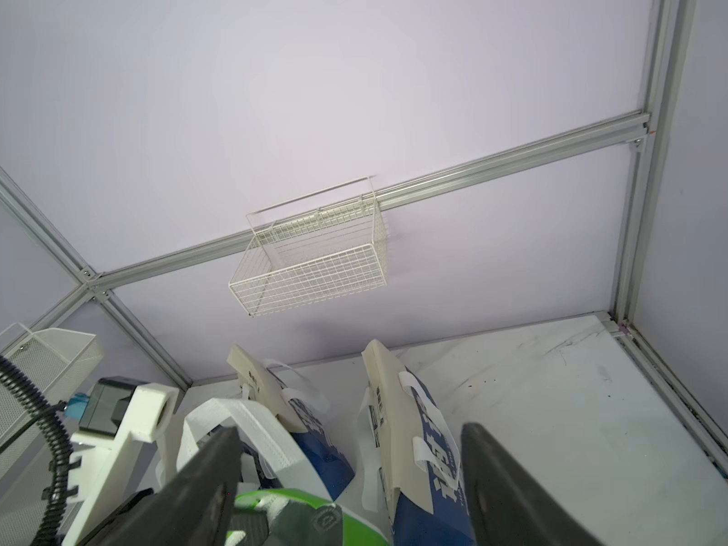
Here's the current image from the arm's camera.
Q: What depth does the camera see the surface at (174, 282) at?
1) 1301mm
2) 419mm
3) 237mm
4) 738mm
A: 4
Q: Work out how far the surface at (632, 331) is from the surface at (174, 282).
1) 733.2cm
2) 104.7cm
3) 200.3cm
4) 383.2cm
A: 2
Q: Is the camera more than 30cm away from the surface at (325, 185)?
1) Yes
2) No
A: 1
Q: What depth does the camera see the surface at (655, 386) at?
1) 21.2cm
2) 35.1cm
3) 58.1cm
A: 3
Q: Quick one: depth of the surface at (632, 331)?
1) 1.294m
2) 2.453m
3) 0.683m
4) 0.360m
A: 3
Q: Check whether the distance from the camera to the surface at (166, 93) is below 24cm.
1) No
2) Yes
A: 1
